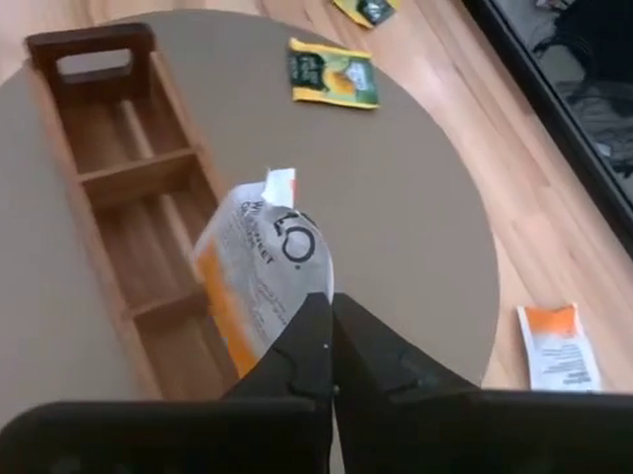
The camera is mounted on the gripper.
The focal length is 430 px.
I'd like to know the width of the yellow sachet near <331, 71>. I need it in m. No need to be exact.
0.08 metres
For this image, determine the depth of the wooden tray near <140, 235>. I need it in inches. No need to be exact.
10 inches
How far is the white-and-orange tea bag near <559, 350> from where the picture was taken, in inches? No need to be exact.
13 inches
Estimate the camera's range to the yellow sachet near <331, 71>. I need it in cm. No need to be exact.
37 centimetres
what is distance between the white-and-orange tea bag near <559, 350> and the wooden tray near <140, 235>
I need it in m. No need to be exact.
0.31 metres
